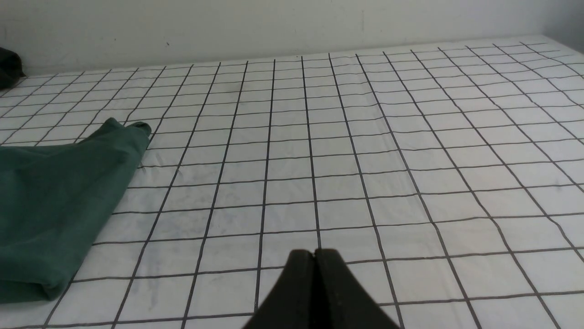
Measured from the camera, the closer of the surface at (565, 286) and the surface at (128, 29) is the surface at (565, 286).
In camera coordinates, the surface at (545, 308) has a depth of 0.27 metres.
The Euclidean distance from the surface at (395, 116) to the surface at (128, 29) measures 0.48 metres.
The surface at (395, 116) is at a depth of 0.52 metres.
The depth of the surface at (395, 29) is 0.72 metres.
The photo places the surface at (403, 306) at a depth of 0.28 metres.
